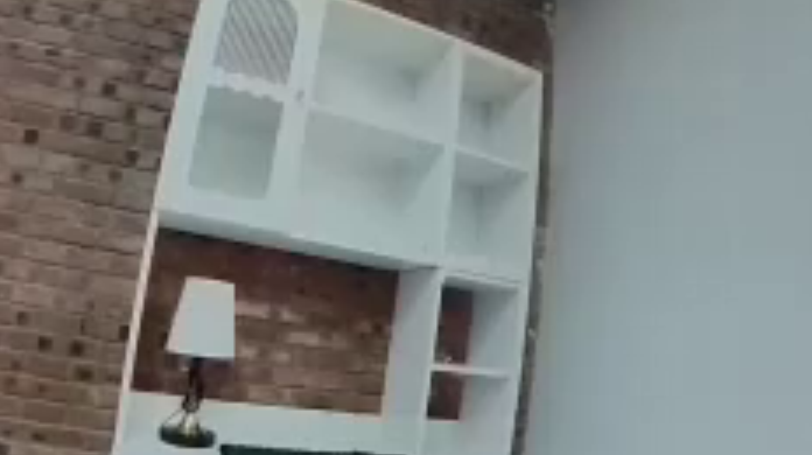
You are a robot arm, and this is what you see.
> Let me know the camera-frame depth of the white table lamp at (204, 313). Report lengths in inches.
About 45.7 in
